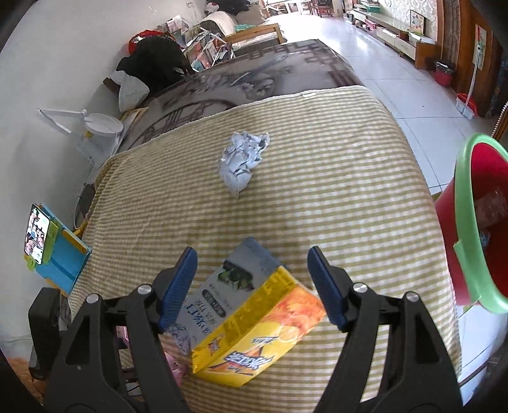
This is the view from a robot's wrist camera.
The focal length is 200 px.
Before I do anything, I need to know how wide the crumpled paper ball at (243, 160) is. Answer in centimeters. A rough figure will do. roughly 5 cm
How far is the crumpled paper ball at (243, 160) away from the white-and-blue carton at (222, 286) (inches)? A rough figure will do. About 6 in.
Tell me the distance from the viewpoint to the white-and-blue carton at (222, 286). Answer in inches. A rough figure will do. 7 in.
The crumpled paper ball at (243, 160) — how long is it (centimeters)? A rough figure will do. 8 cm or so.
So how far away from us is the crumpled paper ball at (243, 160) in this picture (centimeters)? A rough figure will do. Roughly 24 cm.
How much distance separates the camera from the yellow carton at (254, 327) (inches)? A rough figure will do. 5 in from the camera.
